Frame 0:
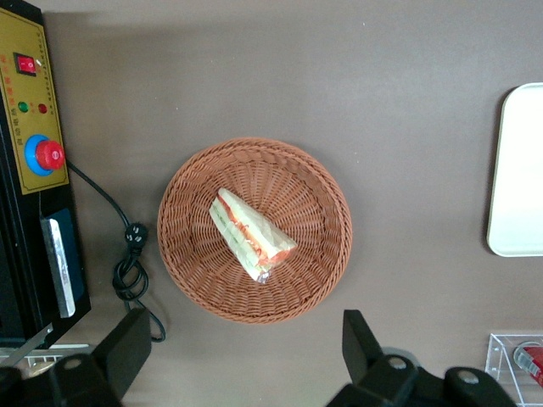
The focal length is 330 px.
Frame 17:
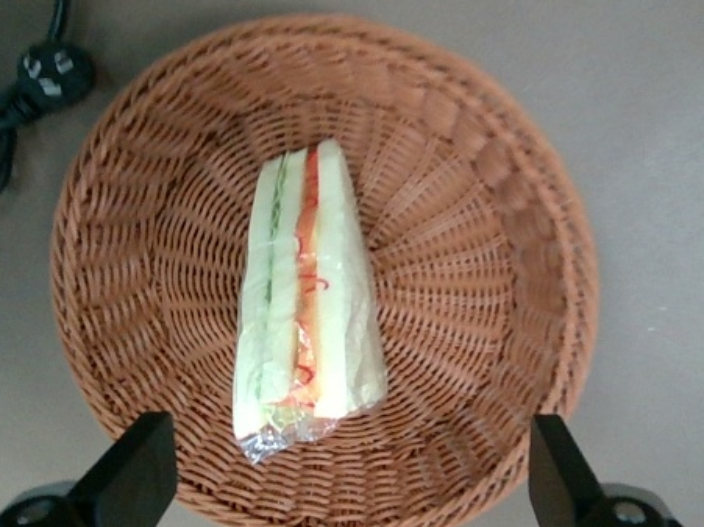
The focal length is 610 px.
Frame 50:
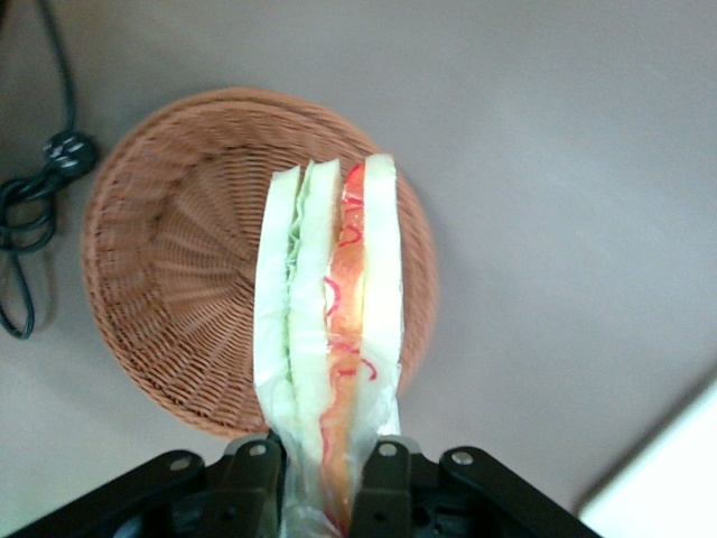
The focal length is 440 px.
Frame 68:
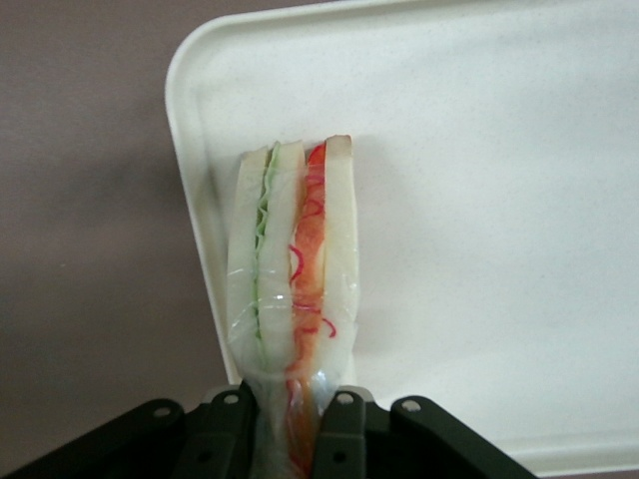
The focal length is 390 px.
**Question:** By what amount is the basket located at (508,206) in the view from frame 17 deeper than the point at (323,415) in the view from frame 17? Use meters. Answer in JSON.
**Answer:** {"estimate_m": 0.068}

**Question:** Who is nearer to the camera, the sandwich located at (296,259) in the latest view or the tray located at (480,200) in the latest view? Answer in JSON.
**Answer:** {"estimate": "sandwich"}

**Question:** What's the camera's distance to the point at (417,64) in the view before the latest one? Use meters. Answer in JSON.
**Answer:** {"estimate_m": 0.340}

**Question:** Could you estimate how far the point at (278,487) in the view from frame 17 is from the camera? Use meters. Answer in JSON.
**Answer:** {"estimate_m": 0.375}

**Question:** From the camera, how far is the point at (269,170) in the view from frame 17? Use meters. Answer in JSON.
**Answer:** {"estimate_m": 0.328}

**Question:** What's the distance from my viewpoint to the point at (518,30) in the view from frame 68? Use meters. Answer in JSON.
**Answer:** {"estimate_m": 0.170}

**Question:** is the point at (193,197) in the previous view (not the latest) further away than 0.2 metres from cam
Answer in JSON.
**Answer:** {"estimate": true}

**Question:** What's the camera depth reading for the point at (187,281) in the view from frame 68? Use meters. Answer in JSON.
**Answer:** {"estimate_m": 0.212}

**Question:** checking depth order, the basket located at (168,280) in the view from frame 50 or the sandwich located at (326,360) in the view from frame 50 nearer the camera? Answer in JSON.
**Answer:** {"estimate": "sandwich"}

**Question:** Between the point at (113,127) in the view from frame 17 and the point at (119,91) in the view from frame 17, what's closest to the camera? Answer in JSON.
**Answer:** {"estimate": "point at (113,127) in the view from frame 17"}

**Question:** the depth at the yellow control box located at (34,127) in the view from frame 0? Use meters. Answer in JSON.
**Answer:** {"estimate_m": 0.455}

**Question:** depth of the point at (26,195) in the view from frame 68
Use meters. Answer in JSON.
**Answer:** {"estimate_m": 0.197}

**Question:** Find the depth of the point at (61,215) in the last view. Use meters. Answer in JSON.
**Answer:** {"estimate_m": 0.200}

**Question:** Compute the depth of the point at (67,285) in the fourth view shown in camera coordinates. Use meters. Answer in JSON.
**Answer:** {"estimate_m": 0.213}

